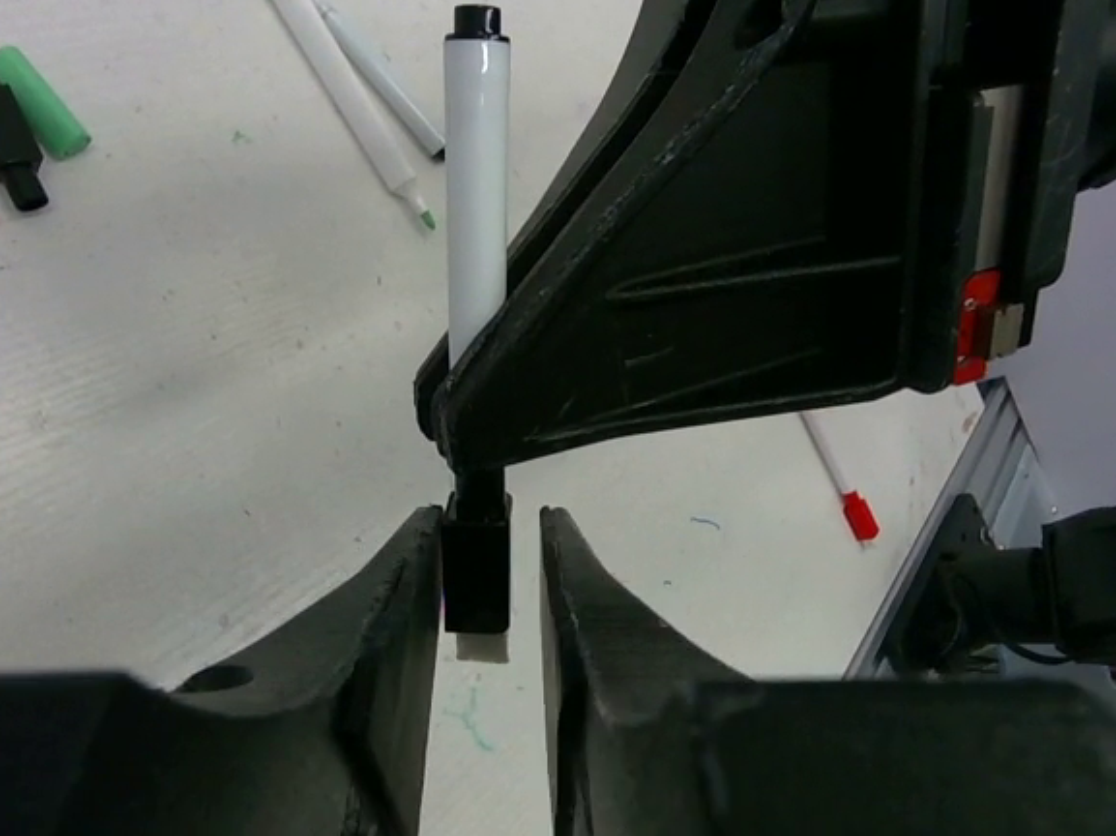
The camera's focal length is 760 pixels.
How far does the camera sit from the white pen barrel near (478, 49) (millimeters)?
~109 millimeters

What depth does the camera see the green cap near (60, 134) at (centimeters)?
~21.9 centimeters

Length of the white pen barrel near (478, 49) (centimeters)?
~4.8 centimeters

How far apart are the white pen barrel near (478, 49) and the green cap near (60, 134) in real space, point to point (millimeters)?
~174 millimeters

